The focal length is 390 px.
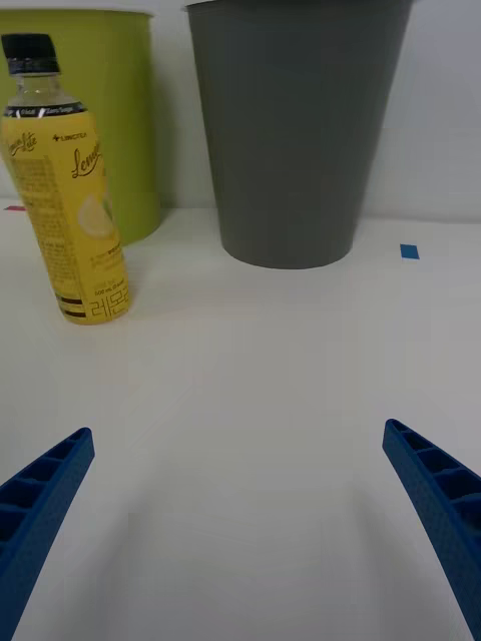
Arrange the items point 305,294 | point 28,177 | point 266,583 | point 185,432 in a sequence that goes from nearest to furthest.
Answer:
point 266,583 < point 185,432 < point 28,177 < point 305,294

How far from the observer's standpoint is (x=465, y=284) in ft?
1.27

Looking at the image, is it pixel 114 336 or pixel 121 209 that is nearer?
pixel 114 336

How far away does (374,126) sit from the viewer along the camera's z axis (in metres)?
0.36

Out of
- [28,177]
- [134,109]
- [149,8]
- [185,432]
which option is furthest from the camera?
[149,8]

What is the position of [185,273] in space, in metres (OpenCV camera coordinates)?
(-0.056, -0.050, 0.417)

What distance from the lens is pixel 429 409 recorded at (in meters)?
0.26

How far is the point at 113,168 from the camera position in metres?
0.43

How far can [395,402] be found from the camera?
264 mm

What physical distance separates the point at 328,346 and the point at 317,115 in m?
0.19

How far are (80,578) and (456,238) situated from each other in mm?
504

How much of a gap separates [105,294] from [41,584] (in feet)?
0.69

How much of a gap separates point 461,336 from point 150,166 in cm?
38.2

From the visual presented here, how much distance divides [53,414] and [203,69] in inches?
12.28

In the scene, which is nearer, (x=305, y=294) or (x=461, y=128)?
(x=305, y=294)

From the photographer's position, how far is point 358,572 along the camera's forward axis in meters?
0.18

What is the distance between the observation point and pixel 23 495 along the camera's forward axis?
114mm

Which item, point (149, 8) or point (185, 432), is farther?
point (149, 8)

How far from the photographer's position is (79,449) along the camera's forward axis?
5.25 inches

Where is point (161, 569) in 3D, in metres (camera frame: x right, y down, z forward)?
(-0.036, 0.115, 0.181)

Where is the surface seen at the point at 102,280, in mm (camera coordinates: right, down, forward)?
(-112, -33, 323)

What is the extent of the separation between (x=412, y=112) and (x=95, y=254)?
1.348 ft

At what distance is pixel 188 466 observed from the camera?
0.742ft
